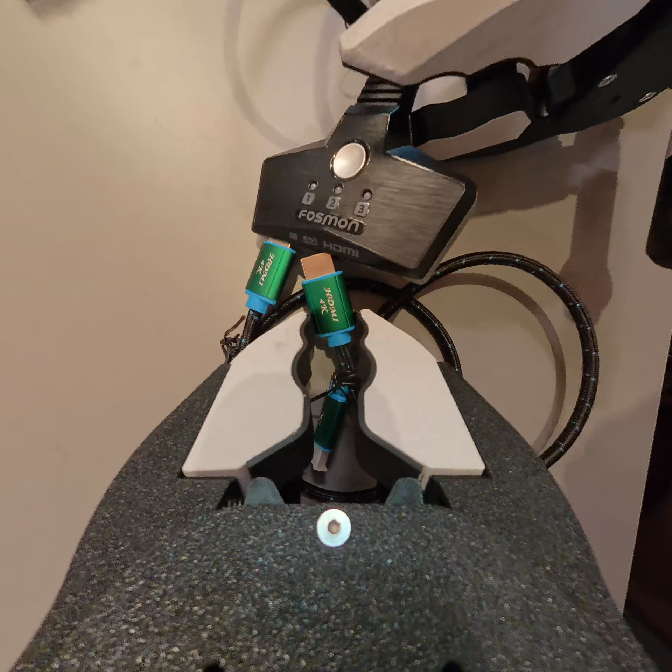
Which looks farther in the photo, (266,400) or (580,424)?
(580,424)

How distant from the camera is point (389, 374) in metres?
0.090

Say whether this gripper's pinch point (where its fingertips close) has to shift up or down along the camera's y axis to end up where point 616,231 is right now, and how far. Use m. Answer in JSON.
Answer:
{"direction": "up", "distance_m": 0.056}

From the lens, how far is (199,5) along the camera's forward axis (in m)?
0.153

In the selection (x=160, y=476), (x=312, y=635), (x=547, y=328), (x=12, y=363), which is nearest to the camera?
(x=312, y=635)

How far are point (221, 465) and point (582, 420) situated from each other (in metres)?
0.171

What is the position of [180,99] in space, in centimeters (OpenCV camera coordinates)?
(-8.3, -12.7, 15.1)

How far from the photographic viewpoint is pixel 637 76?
0.112 m

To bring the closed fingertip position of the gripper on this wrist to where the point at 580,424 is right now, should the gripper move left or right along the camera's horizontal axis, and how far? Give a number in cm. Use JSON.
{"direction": "right", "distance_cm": 12.5}

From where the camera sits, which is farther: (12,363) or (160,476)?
(12,363)

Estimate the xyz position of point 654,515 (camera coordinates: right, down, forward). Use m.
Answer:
(0.206, 0.116, 0.183)

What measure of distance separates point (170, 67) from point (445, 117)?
0.146 metres

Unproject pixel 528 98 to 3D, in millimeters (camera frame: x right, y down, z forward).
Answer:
(84, -104, 123)

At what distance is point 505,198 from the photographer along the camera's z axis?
17.1cm

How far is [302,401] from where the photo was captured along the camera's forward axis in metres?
0.080

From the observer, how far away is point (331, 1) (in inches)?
4.22

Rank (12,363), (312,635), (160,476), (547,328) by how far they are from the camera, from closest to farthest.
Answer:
(312,635), (160,476), (12,363), (547,328)

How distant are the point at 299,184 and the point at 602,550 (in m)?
0.270

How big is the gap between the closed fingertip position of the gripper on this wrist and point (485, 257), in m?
0.084

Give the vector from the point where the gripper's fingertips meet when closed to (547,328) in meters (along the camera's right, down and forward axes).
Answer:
(0.130, 0.006, 0.028)

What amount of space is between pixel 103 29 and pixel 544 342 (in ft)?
0.977

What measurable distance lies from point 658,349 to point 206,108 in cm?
30.8

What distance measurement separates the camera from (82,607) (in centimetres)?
4.4

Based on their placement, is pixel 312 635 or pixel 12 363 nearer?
pixel 312 635

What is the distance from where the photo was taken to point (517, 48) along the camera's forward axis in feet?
0.298

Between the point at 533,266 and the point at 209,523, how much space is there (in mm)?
169

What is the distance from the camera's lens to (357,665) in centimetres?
3.6
